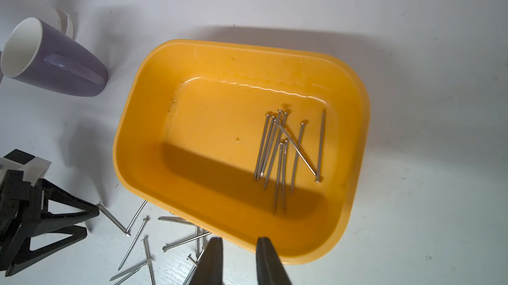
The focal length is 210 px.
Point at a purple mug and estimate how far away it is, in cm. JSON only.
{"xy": [44, 59], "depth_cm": 26.0}
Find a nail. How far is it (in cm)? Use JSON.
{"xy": [146, 218], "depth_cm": 27.5}
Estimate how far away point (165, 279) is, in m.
0.250
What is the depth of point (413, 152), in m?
0.198
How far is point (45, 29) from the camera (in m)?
0.262
